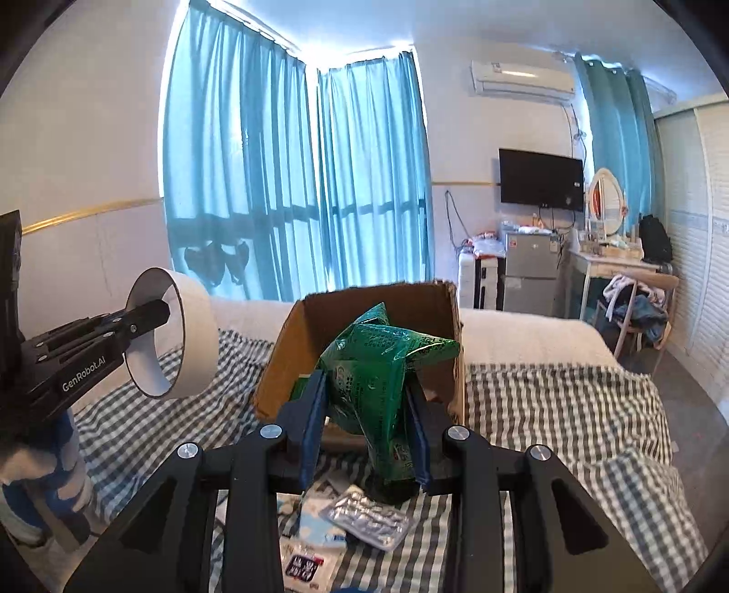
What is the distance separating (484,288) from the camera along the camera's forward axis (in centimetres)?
177.1

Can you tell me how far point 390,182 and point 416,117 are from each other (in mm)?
625

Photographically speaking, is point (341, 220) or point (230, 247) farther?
point (341, 220)

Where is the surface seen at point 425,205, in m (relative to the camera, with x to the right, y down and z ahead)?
(0.489, -0.821, 2.171)

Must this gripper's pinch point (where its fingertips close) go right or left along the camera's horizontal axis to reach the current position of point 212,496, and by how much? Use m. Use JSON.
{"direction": "left", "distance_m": 0.047}

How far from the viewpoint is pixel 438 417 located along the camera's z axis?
8.4 cm

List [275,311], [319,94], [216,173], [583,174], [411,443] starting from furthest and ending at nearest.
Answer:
[319,94] > [583,174] > [216,173] > [275,311] > [411,443]

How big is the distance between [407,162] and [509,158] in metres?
0.84

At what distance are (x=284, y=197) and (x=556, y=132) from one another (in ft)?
7.16

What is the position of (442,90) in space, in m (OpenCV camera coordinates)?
(0.621, -1.735, 1.717)

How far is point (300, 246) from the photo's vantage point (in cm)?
211.2

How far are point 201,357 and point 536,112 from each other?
8.293ft

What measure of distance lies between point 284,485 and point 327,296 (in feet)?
1.38

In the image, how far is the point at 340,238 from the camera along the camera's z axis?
2469 millimetres

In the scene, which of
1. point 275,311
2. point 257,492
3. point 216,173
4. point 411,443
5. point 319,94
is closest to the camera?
point 257,492

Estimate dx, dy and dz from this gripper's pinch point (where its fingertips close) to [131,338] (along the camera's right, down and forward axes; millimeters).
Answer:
(-154, -15, 6)

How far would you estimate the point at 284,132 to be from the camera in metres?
1.68

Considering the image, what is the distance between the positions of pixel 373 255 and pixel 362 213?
386mm

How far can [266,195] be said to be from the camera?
157.3cm

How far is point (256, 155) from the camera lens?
4.689 feet

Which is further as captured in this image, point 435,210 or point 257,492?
point 435,210

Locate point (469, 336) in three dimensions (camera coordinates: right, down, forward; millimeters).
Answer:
(225, 67, 582)

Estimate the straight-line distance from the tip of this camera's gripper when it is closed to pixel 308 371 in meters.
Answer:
0.40

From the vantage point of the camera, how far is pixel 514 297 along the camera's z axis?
174.2 cm

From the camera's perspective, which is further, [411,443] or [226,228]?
[226,228]

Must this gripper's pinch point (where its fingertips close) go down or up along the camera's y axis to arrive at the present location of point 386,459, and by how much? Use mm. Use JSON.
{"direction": "down", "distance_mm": 22}

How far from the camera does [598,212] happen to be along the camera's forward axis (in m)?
1.54
